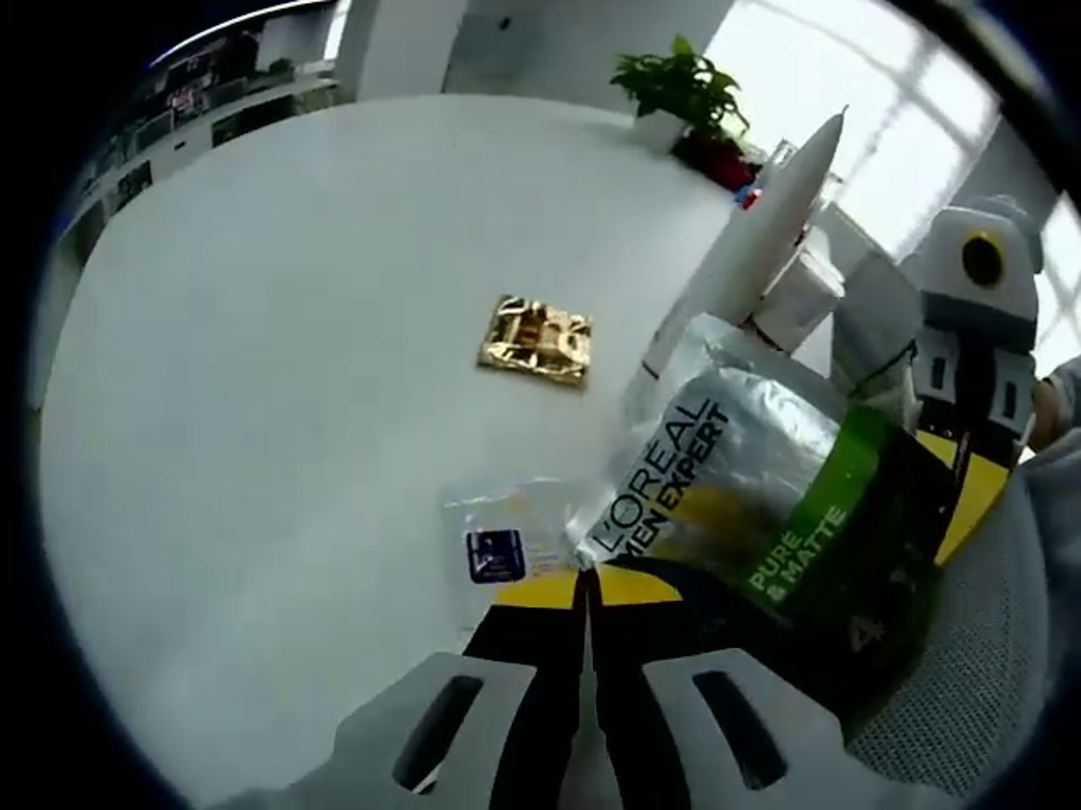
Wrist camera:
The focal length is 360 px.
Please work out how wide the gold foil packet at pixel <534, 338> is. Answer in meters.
0.062 m
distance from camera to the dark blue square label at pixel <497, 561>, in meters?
0.135 m
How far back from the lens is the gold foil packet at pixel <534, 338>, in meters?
0.208 m
